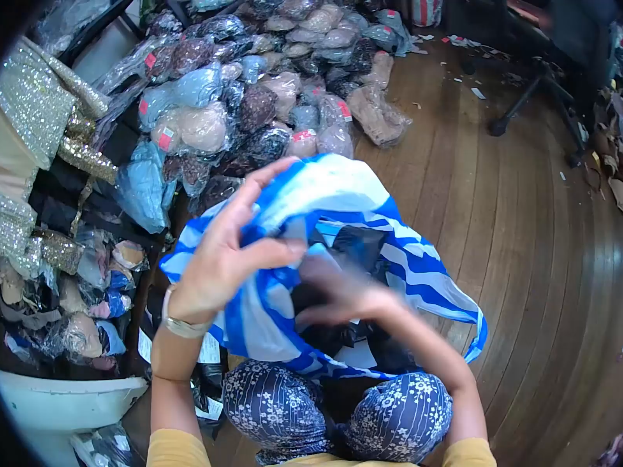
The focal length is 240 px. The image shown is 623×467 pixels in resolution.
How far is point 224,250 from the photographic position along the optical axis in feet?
0.522

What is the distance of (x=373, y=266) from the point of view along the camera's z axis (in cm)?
49.2

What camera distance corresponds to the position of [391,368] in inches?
18.87

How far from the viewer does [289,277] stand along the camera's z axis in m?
0.184

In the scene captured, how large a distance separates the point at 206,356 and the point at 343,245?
0.535m

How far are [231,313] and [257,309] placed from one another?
0.022m

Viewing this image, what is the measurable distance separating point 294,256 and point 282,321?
76mm

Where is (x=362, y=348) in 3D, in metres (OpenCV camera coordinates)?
(0.115, 0.267, 0.501)

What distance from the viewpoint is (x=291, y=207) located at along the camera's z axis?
0.154 metres

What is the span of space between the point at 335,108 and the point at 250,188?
25.39 inches

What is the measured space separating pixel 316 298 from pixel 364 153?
1.855ft

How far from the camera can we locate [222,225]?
6.28 inches

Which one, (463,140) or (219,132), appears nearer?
(219,132)

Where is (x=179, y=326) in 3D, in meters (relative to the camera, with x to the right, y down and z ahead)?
(-0.119, 0.082, 0.179)

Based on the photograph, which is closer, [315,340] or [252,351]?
[252,351]

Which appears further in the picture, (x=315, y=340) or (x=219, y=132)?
(x=219, y=132)

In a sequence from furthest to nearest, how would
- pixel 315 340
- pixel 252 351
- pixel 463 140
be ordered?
pixel 463 140
pixel 315 340
pixel 252 351

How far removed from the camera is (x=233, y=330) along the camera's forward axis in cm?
18.2

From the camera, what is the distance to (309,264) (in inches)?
12.60

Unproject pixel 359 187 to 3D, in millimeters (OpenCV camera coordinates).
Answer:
(34, -33, 167)

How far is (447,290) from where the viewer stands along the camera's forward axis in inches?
16.31

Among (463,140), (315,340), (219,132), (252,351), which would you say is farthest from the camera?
(463,140)

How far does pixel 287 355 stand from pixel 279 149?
0.548 m
